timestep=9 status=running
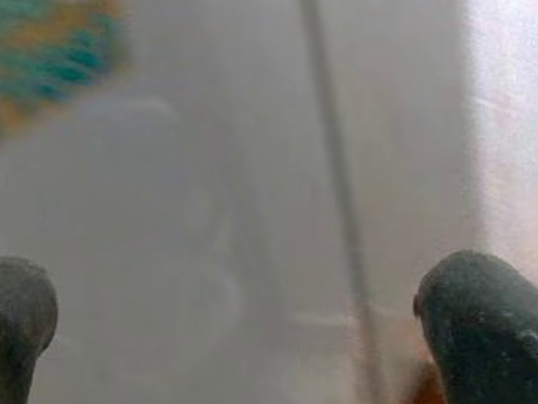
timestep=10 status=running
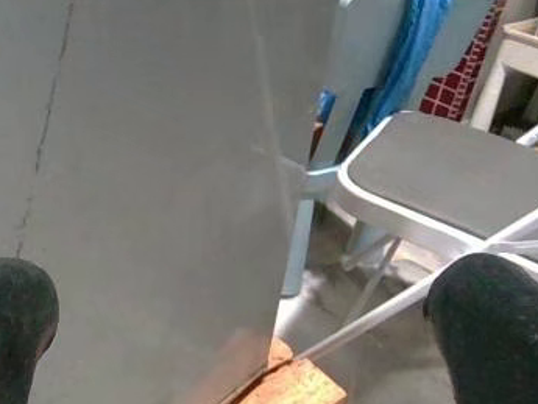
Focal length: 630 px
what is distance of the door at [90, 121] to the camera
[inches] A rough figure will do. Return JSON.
{"estimate_in": 16}
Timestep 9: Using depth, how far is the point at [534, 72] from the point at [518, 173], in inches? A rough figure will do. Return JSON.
{"estimate_in": 5}
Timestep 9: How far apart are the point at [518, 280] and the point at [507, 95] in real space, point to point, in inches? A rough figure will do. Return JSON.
{"estimate_in": 33}
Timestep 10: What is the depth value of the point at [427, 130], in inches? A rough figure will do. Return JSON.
{"estimate_in": 43}
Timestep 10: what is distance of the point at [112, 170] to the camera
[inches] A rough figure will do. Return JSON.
{"estimate_in": 17}
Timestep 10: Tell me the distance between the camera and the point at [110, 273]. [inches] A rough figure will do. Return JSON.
{"estimate_in": 19}
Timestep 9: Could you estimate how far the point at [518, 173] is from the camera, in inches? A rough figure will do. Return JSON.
{"estimate_in": 36}
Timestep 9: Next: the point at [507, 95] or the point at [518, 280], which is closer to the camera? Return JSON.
{"estimate": "point at [518, 280]"}
